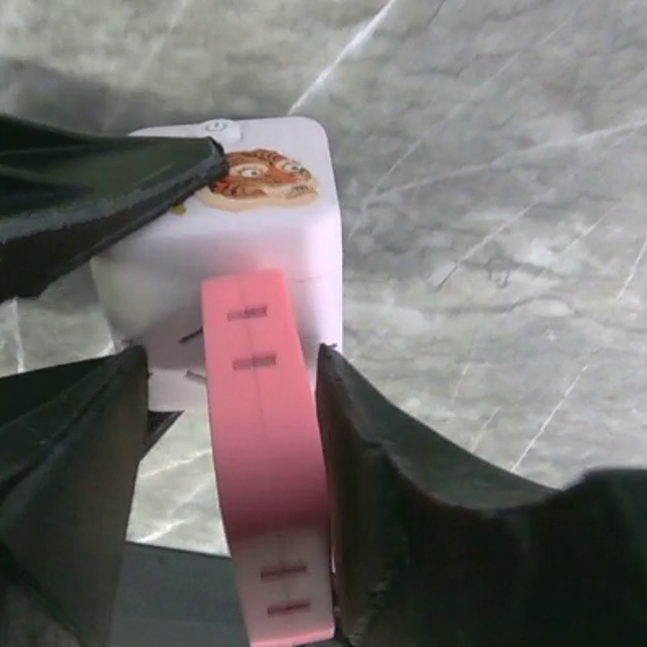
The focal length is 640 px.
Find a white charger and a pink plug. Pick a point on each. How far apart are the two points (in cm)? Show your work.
White charger: at (268, 214), depth: about 13.4 cm
Pink plug: at (268, 458), depth: about 10.7 cm
Difference across the image: about 4.4 cm
Depth difference = 13.4 - 10.7 = 2.7 cm
Total distance = sqrt(difference across the image^2 + depth difference^2) = sqrt(4.4^2 + 2.7^2) = 5.2 cm
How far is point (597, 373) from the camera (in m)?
0.236
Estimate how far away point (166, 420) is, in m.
0.171
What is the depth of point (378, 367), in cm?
23.6
